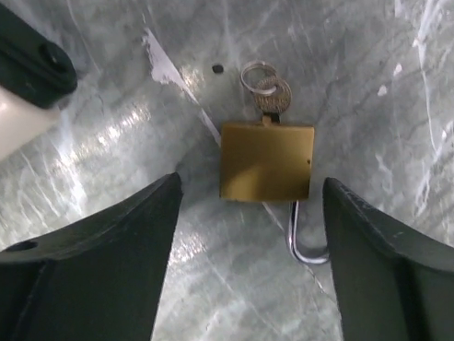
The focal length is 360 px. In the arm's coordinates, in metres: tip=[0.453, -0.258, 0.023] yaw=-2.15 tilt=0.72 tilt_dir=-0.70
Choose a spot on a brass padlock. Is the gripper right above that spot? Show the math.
Brass padlock: pixel (265, 166)
Spot straight below the gripper: (251, 184)
Gap right in the image ≈ 0.005 m
Gap up in the image ≈ 0.008 m
Image right, in the arm's axes = (cos(yaw), sin(yaw)) = (cos(-2.15), sin(-2.15)) = (-0.547, -0.837)
Image up, in the arm's axes = (-sin(yaw), cos(yaw)) = (0.837, -0.547)
Move = gap right × image right + gap up × image up = 0.005 × (-0.547, -0.837) + 0.008 × (0.837, -0.547) = (0.004, -0.009) m
Target = tip + move = (0.453, -0.258) + (0.004, -0.009) = (0.457, -0.267) m
Length of the move = √(0.004² + (-0.009)²) = 0.010 m
Lined up (within 0.02 m)? 0.010 < 0.02, so yes
